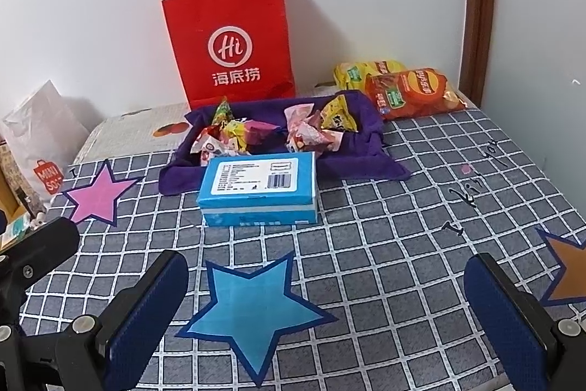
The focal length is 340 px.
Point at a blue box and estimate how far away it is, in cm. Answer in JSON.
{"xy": [252, 190], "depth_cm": 42.0}
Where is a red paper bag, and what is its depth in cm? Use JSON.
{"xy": [227, 30], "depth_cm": 57.0}
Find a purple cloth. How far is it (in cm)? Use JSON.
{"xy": [361, 158], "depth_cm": 49.3}
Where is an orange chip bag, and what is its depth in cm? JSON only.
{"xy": [421, 91], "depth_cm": 63.5}
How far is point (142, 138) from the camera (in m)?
0.642
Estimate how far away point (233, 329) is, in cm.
32.1
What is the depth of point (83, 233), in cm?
42.5
